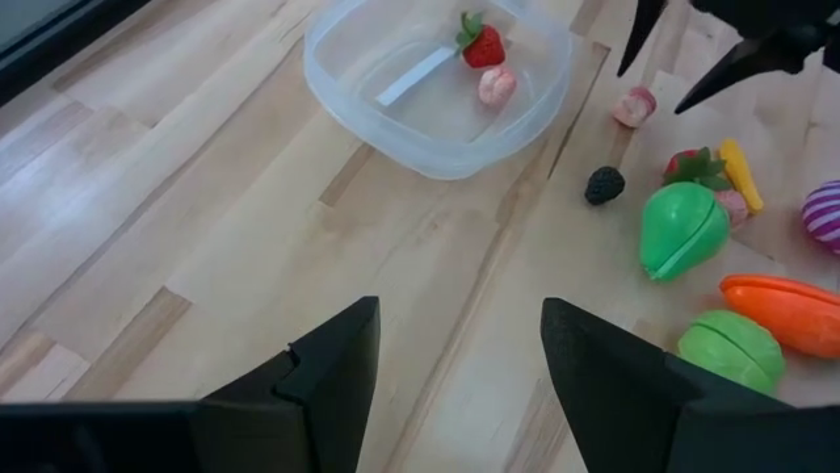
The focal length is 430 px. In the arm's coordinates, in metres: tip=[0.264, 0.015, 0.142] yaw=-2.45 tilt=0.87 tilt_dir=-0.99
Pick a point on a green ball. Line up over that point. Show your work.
Green ball: at (727, 343)
Spot straight below the gripper: (409, 401)
Offset right in the image ≈ 0.166 m
Offset up in the image ≈ 0.025 m
Image right, in the arm's axes = (cos(yaw), sin(yaw)) = (cos(-2.45), sin(-2.45)) = (-0.770, -0.638)
Image up, in the arm's axes = (-sin(yaw), cos(yaw)) = (0.638, -0.770)
Move = offset right * image right + offset up * image up = 0.166 * (-0.770, -0.638) + 0.025 * (0.638, -0.770) = (-0.112, -0.125) m
Goal = tip + move = (0.264, 0.015) + (-0.112, -0.125) = (0.152, -0.110) m
Distance to move = sqrt((-0.112)^2 + (-0.125)^2) = 0.168 m
Lined up already (within 0.02 m)? 0.168 >= 0.02, so no
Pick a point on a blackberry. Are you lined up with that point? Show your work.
Blackberry: at (605, 188)
Spot straight below the gripper: (409, 401)
Offset right in the image ≈ 0.128 m
Offset up in the image ≈ 0.134 m
Image right, in the arm's axes = (cos(yaw), sin(yaw)) = (cos(-2.45), sin(-2.45)) = (-0.770, -0.638)
Image up, in the arm's axes = (-sin(yaw), cos(yaw)) = (0.638, -0.770)
Move = offset right * image right + offset up * image up = 0.128 * (-0.770, -0.638) + 0.134 * (0.638, -0.770) = (-0.013, -0.185) m
Goal = tip + move = (0.264, 0.015) + (-0.013, -0.185) = (0.251, -0.170) m
Distance to move = sqrt((-0.013)^2 + (-0.185)^2) = 0.185 m
Lined up (within 0.02 m)? 0.185 >= 0.02, so no
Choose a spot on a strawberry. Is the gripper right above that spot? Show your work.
Strawberry: at (479, 40)
Spot straight below the gripper: (409, 401)
Offset right in the image ≈ 0.044 m
Offset up in the image ≈ 0.254 m
Image right, in the arm's axes = (cos(yaw), sin(yaw)) = (cos(-2.45), sin(-2.45)) = (-0.770, -0.638)
Image up, in the arm's axes = (-sin(yaw), cos(yaw)) = (0.638, -0.770)
Move = offset right * image right + offset up * image up = 0.044 * (-0.770, -0.638) + 0.254 * (0.638, -0.770) = (0.128, -0.224) m
Goal = tip + move = (0.264, 0.015) + (0.128, -0.224) = (0.392, -0.209) m
Distance to move = sqrt(0.128^2 + (-0.224)^2) = 0.258 m
Lined up (within 0.02 m)? 0.258 >= 0.02, so no
